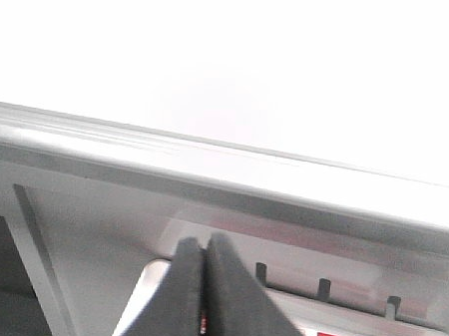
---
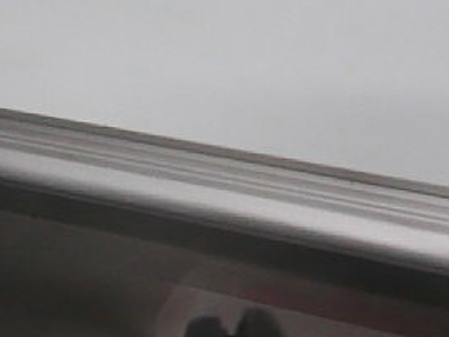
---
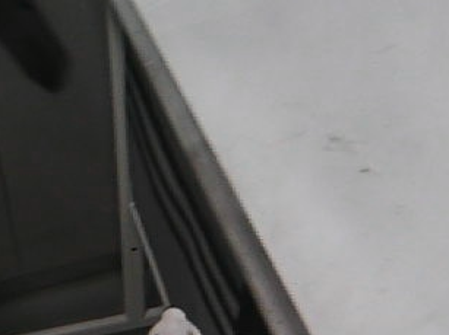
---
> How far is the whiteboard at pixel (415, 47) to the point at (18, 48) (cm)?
From the whiteboard at pixel (415, 47) to the point at (18, 48) it is 26.6 centimetres.
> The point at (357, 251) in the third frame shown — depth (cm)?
The depth of the point at (357, 251) in the third frame shown is 36.9 centimetres.
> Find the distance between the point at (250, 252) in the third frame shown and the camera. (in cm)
The distance from the camera to the point at (250, 252) in the third frame shown comes out to 41.6 centimetres.
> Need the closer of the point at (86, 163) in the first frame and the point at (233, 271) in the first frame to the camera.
Between the point at (86, 163) in the first frame and the point at (233, 271) in the first frame, the lens is nearest to the point at (233, 271) in the first frame.
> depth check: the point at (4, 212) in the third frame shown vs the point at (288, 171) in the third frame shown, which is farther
Ranking the point at (4, 212) in the third frame shown and the point at (288, 171) in the third frame shown by depth, the farther comes out as the point at (4, 212) in the third frame shown.
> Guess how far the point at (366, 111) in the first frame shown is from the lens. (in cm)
The range from the camera to the point at (366, 111) in the first frame shown is 20.0 centimetres.
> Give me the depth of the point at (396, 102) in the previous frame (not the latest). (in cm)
Relative to the camera, the point at (396, 102) in the previous frame (not the latest) sits at a depth of 19.1 centimetres.
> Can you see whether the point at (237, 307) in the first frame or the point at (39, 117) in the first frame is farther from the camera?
Ranking the point at (237, 307) in the first frame and the point at (39, 117) in the first frame by depth, the farther comes out as the point at (39, 117) in the first frame.
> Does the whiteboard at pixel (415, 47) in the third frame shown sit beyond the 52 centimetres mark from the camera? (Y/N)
N.
